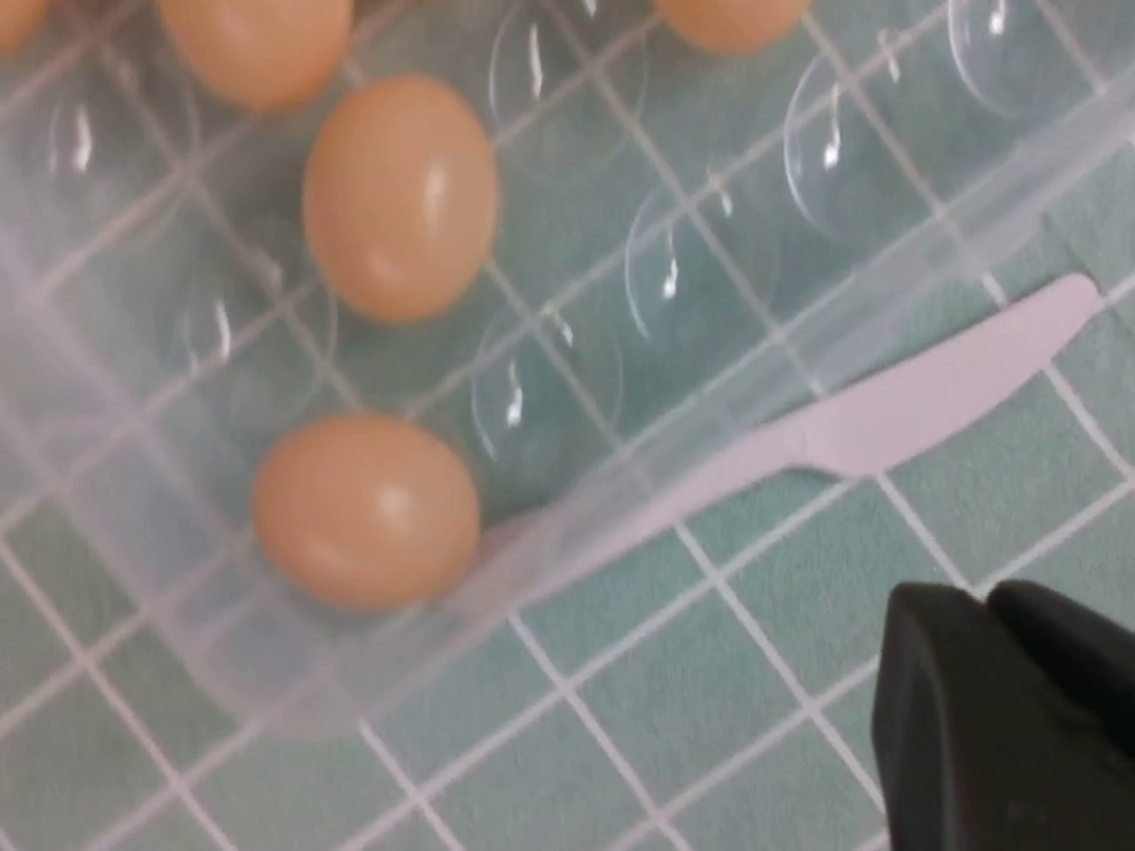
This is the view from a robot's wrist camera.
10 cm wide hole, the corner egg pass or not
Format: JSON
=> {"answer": true}
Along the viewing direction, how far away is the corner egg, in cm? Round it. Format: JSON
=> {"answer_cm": 24}
